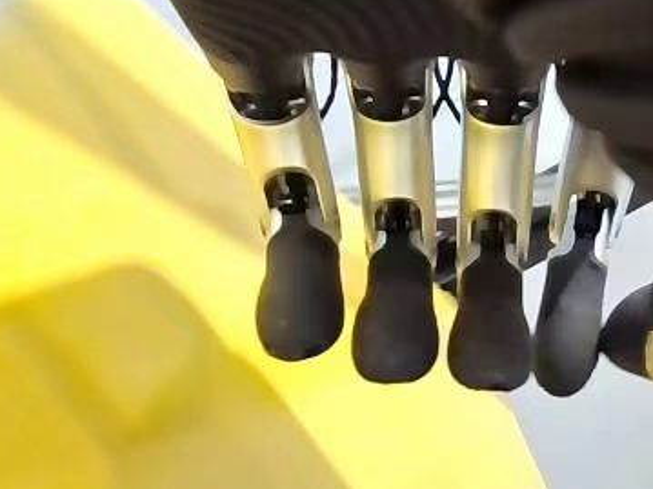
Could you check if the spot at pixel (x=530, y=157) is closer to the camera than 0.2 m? Yes.
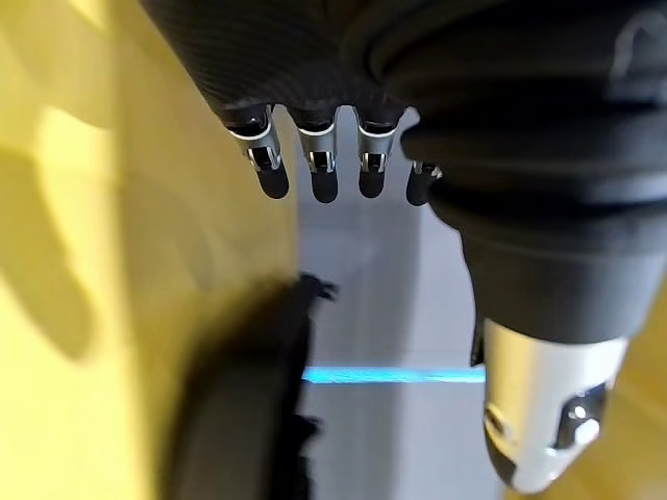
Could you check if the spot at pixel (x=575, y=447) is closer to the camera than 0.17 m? Yes.
